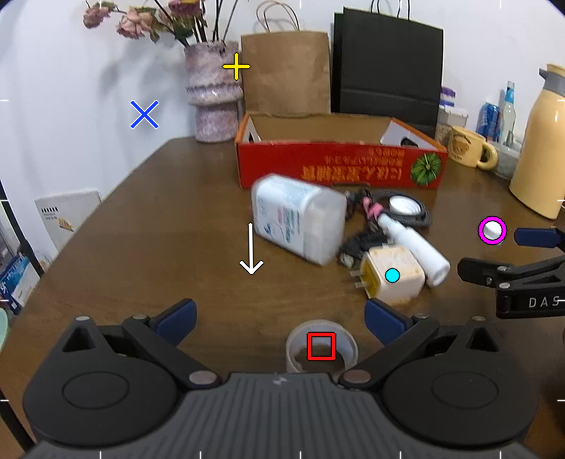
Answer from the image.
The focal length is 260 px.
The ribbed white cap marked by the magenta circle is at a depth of 26.5 cm.
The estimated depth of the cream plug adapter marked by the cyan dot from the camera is 18.9 cm.
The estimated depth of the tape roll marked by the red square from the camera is 17.7 cm.
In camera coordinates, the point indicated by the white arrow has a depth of 24.0 cm.
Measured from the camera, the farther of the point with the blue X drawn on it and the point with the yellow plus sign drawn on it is the point with the blue X drawn on it.
